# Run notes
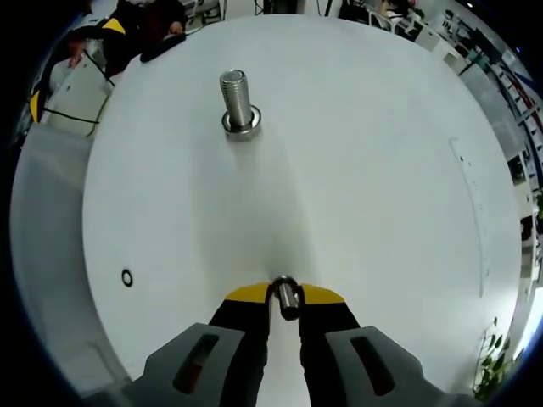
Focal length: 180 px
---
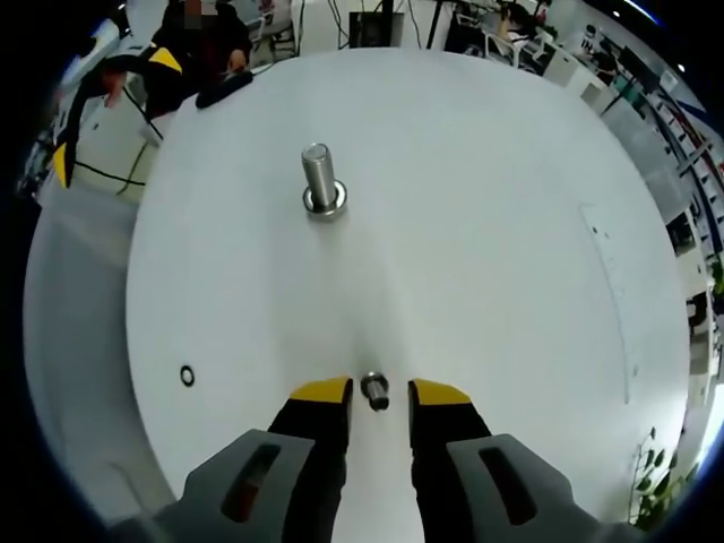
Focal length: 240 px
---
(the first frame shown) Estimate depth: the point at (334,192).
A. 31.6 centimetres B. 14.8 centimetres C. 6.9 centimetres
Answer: B
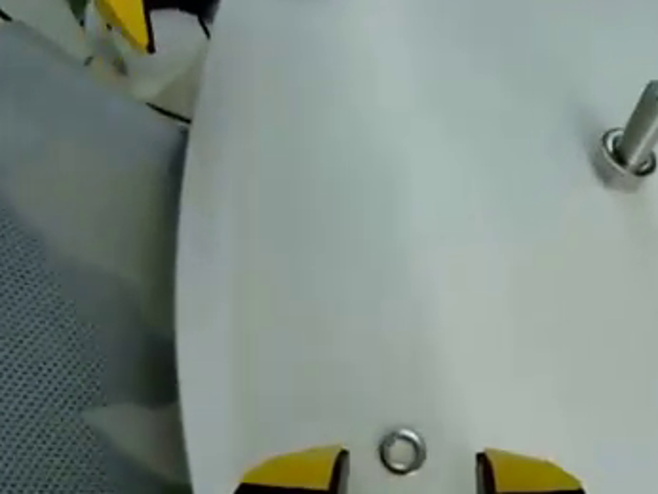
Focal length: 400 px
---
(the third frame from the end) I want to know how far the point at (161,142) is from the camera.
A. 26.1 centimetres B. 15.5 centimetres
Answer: B
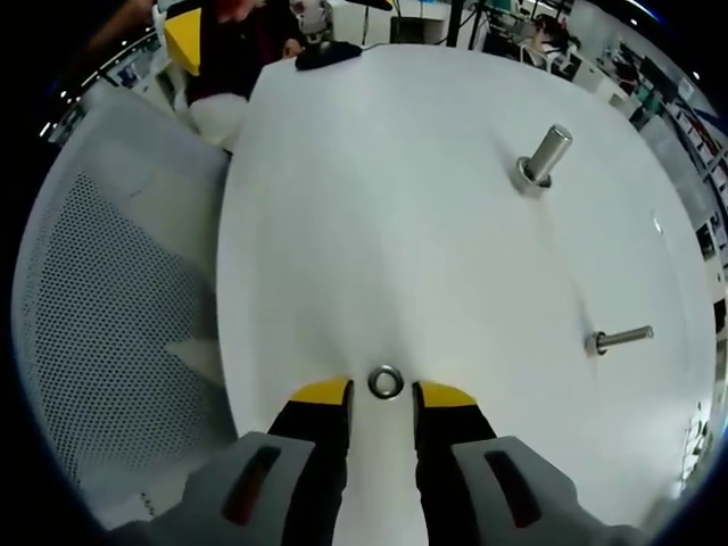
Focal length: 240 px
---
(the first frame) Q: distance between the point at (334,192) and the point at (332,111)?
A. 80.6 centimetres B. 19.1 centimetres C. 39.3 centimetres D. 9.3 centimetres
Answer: D
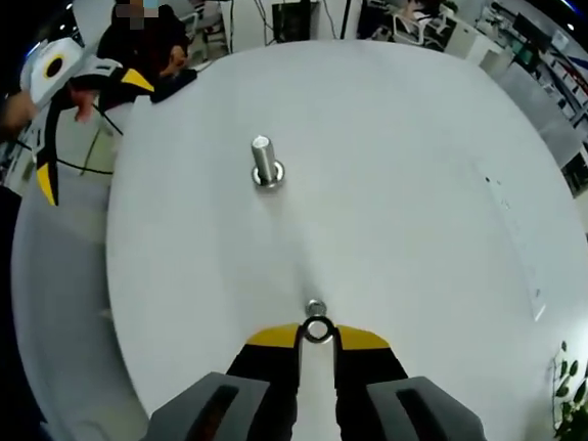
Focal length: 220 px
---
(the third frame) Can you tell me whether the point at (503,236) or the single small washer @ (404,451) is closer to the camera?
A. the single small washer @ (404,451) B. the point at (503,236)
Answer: A
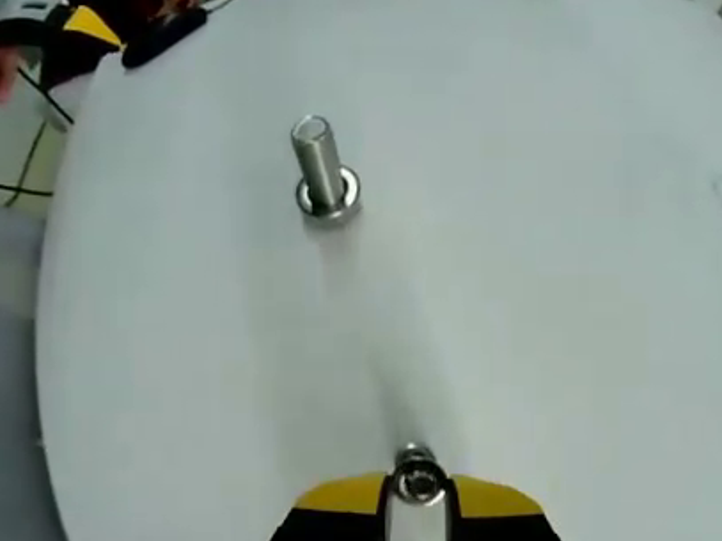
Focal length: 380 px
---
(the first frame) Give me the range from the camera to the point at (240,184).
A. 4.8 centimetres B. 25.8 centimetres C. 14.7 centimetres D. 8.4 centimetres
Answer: C
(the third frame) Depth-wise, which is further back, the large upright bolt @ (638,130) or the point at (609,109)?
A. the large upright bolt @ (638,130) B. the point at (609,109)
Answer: B
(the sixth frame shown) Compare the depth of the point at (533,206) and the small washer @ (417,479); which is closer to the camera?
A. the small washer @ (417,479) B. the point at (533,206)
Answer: A
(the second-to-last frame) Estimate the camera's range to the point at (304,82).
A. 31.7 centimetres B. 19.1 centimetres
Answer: A
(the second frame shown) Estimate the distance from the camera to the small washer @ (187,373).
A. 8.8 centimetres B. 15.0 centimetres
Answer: B
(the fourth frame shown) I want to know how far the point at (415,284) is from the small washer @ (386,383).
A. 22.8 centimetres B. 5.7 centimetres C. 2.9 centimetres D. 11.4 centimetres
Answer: B
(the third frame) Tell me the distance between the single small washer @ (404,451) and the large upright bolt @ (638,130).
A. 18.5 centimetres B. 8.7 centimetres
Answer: A
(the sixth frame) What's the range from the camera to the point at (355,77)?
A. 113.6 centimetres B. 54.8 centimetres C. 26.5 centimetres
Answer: C
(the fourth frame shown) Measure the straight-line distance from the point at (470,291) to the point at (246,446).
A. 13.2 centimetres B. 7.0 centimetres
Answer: A
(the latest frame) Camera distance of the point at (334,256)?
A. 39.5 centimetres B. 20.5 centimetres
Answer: B
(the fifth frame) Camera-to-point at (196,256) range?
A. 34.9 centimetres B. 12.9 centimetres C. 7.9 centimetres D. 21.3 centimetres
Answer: D
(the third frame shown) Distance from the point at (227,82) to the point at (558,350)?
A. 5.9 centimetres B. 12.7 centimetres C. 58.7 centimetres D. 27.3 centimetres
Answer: D
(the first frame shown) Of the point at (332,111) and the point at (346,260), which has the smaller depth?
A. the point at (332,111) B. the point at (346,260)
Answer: B
